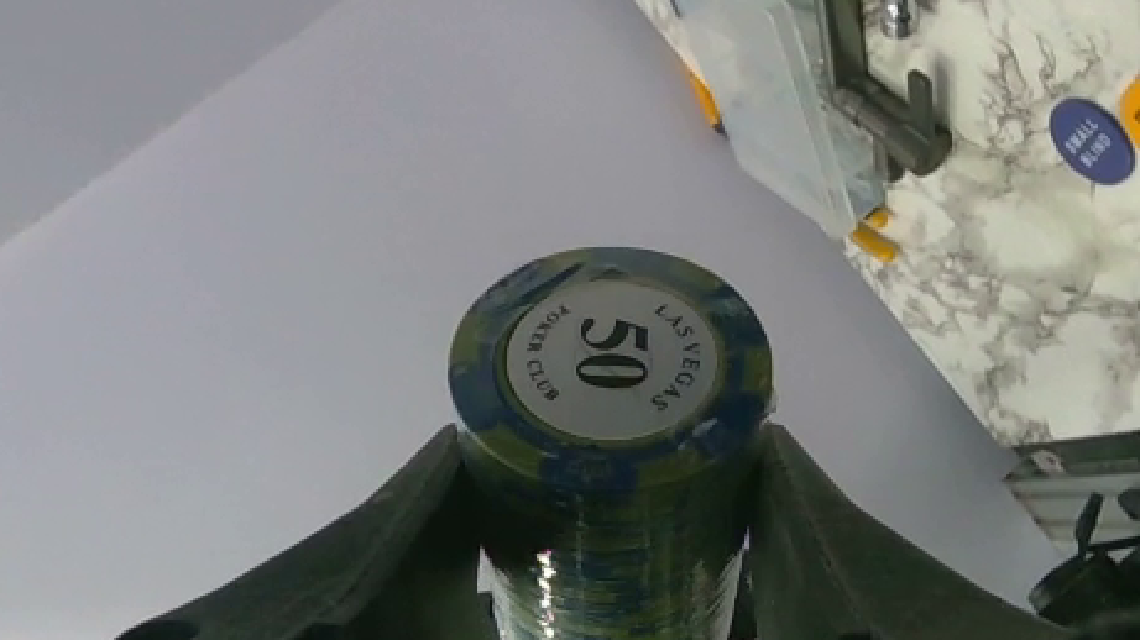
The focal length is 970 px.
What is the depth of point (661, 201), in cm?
91.5
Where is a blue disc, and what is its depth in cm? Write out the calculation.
Pixel: (1091, 139)
Edge pixels: (1056, 105), (1128, 177)
Span in pixels = √((1128 - 1056)² + (177 - 105)²) = 102 px
True span ≈ 4.8 cm
Distance from the camera = focal length × true span / span in pixels = 970 × 4.8 / 102 = 45.6 cm
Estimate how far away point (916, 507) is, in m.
0.867
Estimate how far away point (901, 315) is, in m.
0.835
